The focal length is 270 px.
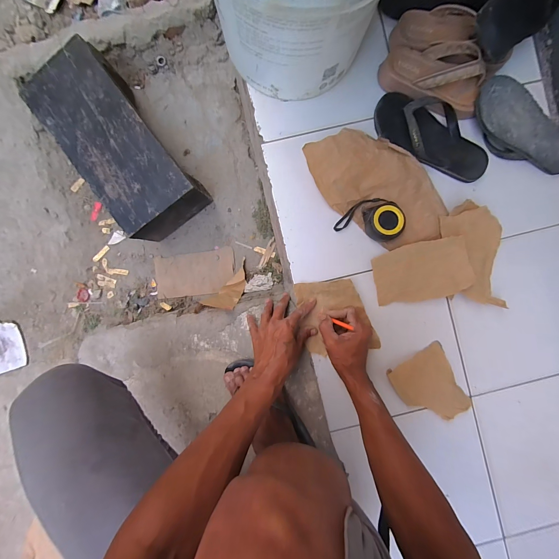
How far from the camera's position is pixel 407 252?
1.737 feet

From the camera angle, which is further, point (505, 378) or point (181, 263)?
point (181, 263)

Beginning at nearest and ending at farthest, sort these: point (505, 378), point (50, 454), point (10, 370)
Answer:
point (50, 454) < point (505, 378) < point (10, 370)

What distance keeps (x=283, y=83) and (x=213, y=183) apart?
0.321 metres

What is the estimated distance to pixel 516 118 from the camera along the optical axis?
1.643 ft

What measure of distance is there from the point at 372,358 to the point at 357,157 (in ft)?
1.315

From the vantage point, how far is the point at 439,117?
52.5 cm

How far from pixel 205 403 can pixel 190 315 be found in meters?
0.210

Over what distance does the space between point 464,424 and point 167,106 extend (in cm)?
105.4

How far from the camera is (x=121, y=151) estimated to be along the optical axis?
1.958 feet

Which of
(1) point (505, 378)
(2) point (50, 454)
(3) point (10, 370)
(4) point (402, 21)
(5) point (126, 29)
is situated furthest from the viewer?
(3) point (10, 370)

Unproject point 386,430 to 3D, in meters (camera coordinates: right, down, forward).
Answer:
(0.166, 0.234, 0.413)

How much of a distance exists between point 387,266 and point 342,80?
0.390 m

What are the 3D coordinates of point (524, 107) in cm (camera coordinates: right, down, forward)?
(45.5, -32.0, 49.7)

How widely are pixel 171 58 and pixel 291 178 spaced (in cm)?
52.6

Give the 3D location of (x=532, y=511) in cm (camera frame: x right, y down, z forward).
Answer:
(52.6, 48.3, 55.5)

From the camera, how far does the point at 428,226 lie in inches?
20.91

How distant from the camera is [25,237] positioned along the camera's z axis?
0.748 m

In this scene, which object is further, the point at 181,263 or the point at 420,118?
the point at 181,263

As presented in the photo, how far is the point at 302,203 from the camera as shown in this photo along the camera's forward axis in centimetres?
53.9

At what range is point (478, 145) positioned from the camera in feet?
1.755

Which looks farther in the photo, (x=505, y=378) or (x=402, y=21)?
(x=505, y=378)

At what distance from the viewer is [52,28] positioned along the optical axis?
0.697 metres
